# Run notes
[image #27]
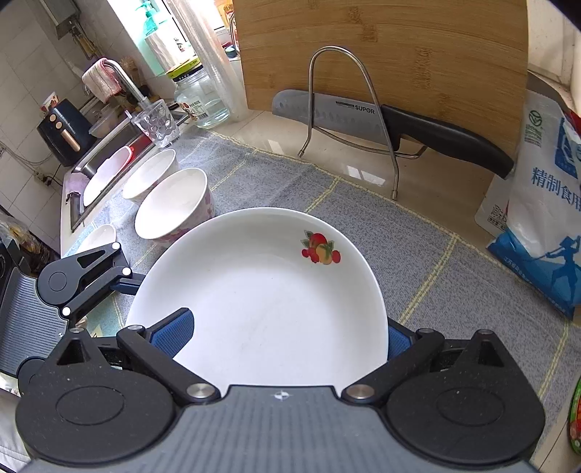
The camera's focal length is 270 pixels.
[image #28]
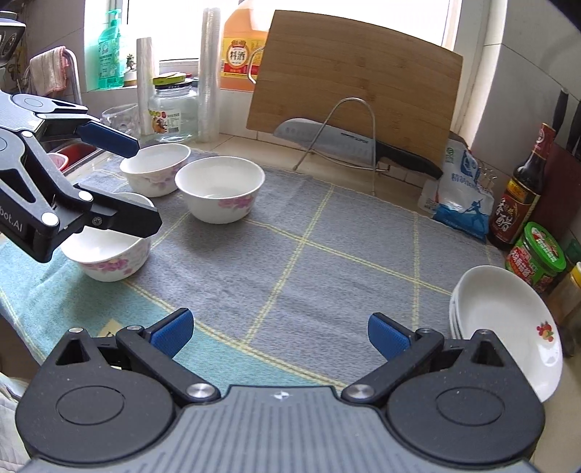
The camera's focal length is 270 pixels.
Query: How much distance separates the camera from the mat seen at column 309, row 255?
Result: 31.5 cm
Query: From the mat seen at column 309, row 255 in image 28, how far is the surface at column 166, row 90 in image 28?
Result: 45.3 cm
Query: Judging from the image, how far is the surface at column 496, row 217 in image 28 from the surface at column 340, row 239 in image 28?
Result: 31.5 cm
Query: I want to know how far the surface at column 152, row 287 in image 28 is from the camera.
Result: 25.5 cm
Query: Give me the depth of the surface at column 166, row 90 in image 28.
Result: 45.4 cm
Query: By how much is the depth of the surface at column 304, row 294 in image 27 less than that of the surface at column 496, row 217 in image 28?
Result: 21.4 cm
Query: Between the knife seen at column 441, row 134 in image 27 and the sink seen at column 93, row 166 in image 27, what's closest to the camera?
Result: the knife
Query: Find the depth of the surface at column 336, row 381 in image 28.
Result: 20.5 cm
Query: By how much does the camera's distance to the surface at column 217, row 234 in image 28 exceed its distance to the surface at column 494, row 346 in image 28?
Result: 25.9 cm
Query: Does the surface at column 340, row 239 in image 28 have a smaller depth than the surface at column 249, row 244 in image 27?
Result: nope
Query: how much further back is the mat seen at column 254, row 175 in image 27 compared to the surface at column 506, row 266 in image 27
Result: 18.2 cm
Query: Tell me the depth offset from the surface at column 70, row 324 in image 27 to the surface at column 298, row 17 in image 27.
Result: 6.9 cm
